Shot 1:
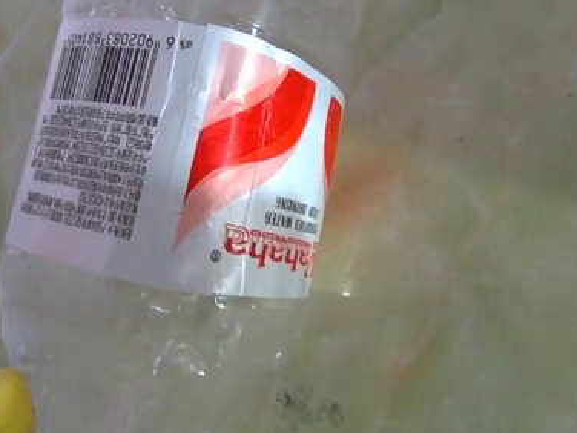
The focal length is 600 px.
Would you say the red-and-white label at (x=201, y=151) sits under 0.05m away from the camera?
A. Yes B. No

B

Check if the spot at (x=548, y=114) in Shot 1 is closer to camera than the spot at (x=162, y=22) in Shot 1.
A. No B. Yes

A

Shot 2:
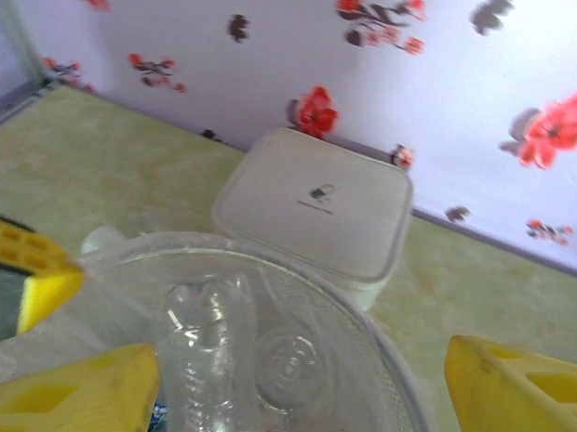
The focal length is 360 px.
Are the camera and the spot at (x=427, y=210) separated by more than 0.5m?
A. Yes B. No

A

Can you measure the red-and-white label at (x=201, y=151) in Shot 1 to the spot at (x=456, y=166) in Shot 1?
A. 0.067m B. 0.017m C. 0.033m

A

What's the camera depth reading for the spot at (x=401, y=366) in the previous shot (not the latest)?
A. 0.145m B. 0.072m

A

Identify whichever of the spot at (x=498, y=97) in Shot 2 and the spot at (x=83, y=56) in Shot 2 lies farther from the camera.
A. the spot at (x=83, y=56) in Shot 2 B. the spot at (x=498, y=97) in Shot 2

A

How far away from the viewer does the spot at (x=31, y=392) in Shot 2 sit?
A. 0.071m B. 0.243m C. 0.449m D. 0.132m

A

